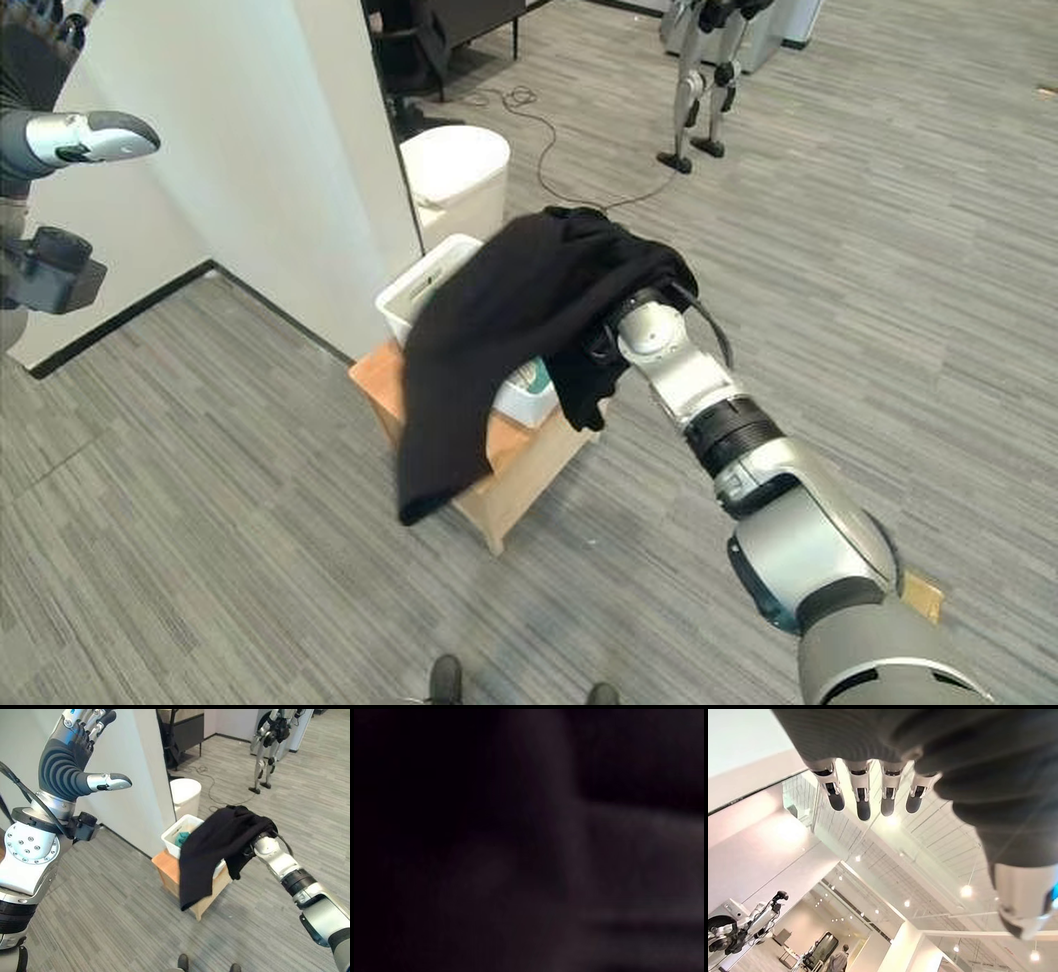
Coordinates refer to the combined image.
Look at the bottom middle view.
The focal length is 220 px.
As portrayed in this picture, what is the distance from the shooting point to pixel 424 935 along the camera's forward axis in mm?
57

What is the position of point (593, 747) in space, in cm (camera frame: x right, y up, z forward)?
(2.1, 3.1, 7.9)

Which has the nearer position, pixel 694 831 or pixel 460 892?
pixel 460 892

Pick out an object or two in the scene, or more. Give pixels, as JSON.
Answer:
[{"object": "dark cloth", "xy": [512, 835]}]

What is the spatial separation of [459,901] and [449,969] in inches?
0.74

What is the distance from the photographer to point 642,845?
8.0cm

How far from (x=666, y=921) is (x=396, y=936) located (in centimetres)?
7.8

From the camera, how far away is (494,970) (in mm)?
61

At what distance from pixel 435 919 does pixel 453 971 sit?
15mm

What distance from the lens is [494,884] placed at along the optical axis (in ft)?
0.21

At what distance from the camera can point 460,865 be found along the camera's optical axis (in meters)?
0.07

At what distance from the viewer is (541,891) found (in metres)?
0.07

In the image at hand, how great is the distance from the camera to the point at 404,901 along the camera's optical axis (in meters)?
0.06

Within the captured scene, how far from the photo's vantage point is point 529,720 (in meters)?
0.07

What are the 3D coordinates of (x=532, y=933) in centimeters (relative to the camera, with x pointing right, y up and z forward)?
(0.1, -2.7, 6.4)
